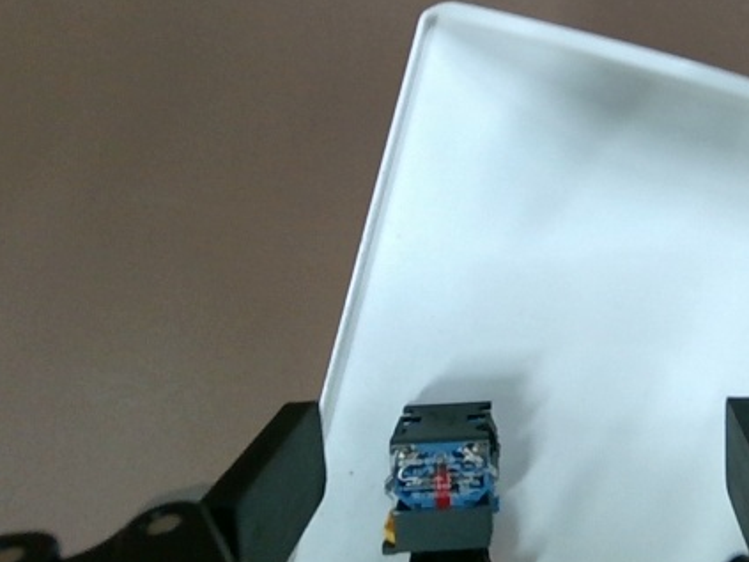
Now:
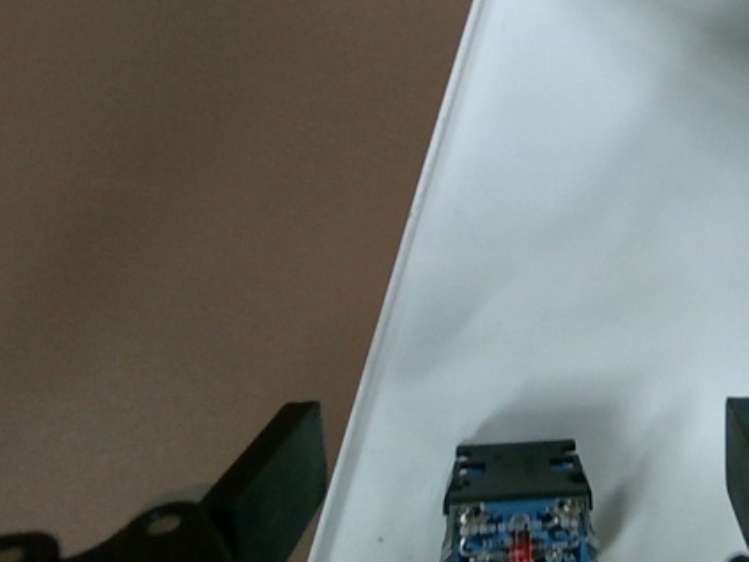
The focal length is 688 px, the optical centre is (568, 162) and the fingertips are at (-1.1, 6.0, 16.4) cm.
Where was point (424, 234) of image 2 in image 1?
[374, 252]
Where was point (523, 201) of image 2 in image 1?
[448, 227]
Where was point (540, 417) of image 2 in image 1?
[466, 384]
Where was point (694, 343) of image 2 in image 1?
[580, 330]
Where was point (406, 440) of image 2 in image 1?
[368, 400]
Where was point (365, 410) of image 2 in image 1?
[336, 379]
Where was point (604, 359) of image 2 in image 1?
[512, 341]
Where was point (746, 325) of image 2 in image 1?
[620, 318]
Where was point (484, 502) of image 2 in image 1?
[414, 444]
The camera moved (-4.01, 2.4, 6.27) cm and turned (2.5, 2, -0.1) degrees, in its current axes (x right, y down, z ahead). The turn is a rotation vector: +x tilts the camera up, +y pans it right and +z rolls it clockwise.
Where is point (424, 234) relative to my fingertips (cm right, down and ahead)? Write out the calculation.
In image 1: (374, 252)
Lens distortion: small
Corrected for the turn = (374, 252) rotated by (-2.5, -2, 0.1) degrees = (346, 283)
Parallax in x = 346 - 424 = -78 px
Pixels from centre = 346 - 568 = -222 px
Depth = (focal length · move right - pixels from centre · move ahead) / parallax = (688 · (-4.01) - (-222) · 6.27) / (-78) = (-2758.88 - (-1391.94)) / (-78) = -1366.94 / (-78) = 17.5 cm
Right of the camera = (x - centre x) · depth / focal length = (424 - 568) · 17.5 / 688 = -3.7 cm
Down from the camera = (y - centre y) · depth / focal length = (234 - 162) · 17.5 / 688 = 1.8 cm
Offset = (right, down, depth) - fingertips = (-3.7, 1.8, 17.5) - (-1.1, 6.0, 16.4) = (-2.6, -4.2, 1.1) cm
Between the fingers? no
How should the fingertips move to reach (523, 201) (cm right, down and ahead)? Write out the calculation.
In image 1: (448, 227)
Lens distortion: small
Corrected for the turn = (448, 227) rotated by (-2.5, -2, 0.1) degrees = (422, 258)
Parallax in x = 422 - 523 = -101 px
Pixels from centre = 422 - 568 = -146 px
Depth = (focal length · move right - pixels from centre · move ahead) / parallax = (688 · (-4.01) - (-146) · 6.27) / (-101) = (-2758.88 - (-915.42)) / (-101) = -1843.46 / (-101) = 18.3 cm
Right of the camera = (x - centre x) · depth / focal length = (523 - 568) · 18.3 / 688 = -1.2 cm
Down from the camera = (y - centre y) · depth / focal length = (201 - 162) · 18.3 / 688 = 1.0 cm
Offset = (right, down, depth) - fingertips = (-1.2, 1.0, 18.3) - (-1.1, 6.0, 16.4) = (-0.1, -5.0, 1.9) cm
Between the fingers? no
